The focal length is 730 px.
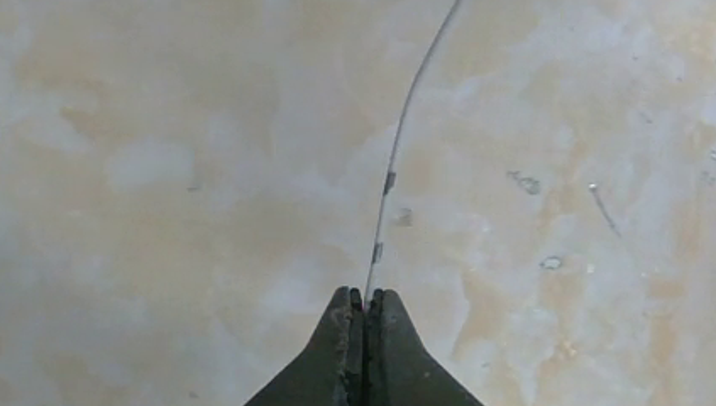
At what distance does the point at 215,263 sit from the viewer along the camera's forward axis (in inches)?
8.70

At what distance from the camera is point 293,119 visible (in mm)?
219

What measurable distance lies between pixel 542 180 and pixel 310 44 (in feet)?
0.26

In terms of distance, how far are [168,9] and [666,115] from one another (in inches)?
5.94

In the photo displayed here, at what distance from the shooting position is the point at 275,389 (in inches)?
3.63

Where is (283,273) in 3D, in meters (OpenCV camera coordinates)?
(-0.022, 0.021, 0.221)

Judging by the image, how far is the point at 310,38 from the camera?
0.22m

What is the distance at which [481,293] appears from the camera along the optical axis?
219 millimetres

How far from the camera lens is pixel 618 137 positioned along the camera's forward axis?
21.6cm

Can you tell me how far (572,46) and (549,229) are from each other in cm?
5.4

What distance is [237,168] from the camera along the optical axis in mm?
220

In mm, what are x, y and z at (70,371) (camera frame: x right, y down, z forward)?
(-88, 52, 223)

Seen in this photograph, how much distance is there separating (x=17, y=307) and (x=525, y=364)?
155 mm

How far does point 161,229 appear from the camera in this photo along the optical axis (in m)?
0.22

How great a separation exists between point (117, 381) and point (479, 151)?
5.12 inches

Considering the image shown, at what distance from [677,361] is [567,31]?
104 millimetres

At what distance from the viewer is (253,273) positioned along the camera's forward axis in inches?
8.69

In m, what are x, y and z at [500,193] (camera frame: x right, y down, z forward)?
(0.042, -0.003, 0.218)
